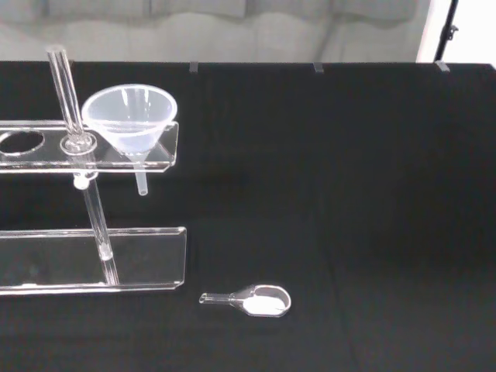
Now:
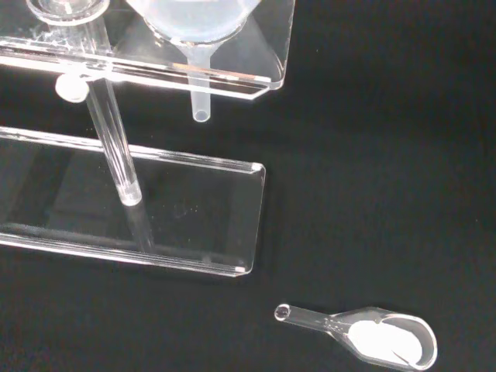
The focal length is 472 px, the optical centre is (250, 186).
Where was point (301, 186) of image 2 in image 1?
[209, 236]
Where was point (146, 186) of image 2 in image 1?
[115, 249]
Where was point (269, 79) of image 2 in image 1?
[168, 162]
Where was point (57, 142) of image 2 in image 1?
[55, 234]
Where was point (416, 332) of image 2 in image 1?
[279, 296]
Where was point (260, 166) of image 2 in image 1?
[183, 228]
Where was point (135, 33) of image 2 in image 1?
[109, 154]
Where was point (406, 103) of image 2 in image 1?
[267, 183]
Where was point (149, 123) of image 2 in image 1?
[112, 216]
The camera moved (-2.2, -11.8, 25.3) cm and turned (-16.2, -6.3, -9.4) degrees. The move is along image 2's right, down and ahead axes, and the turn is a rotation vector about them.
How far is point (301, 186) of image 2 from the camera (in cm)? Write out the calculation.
In image 1: (209, 236)
Lens distortion: small
Corrected for the turn = (209, 236) rotated by (16.2, 6.3, 9.4) degrees = (264, 99)
Disparity in y = 99 - 186 = -87 px
Pixels from centre = 99 - 186 = -87 px
Depth = (focal length * move down - pixels from centre * move ahead) / disparity = (472 * (-11.8) - (-87) * 25.3) / (-87) = (-5569.6 - (-2201.1)) / (-87) = -3368.5 / (-87) = 38.7 cm
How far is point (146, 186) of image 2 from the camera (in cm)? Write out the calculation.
In image 1: (115, 249)
Lens distortion: small
Corrected for the turn = (115, 249) rotated by (16.2, 6.3, 9.4) degrees = (171, 97)
Disparity in y = 97 - 186 = -89 px
Pixels from centre = 97 - 186 = -89 px
Depth = (focal length * move down - pixels from centre * move ahead) / disparity = (472 * (-11.8) - (-89) * 25.3) / (-89) = (-5569.6 - (-2251.7)) / (-89) = -3317.9 / (-89) = 37.3 cm
